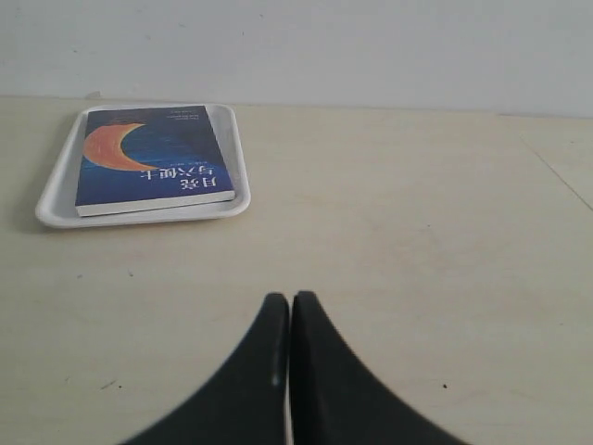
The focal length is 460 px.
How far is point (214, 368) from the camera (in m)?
0.310
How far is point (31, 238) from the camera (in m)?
0.402
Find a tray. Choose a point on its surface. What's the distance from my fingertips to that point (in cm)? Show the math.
Where the fingertips would meet: at (293, 326), depth ≈ 12.0 cm
Tray: at (233, 158), depth ≈ 53.6 cm
Ahead = object depth - fingertip depth = 53.6 - 12.0 = 41.6 cm
Right of the fingertips ≈ -7.1 cm
Down from the fingertips ≈ -8.7 cm
Total distance = √(ahead² + right² + down²) = √(41.6² + (-7.1)² + (-8.7)²) = 43.1 cm
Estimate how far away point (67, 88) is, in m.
0.655
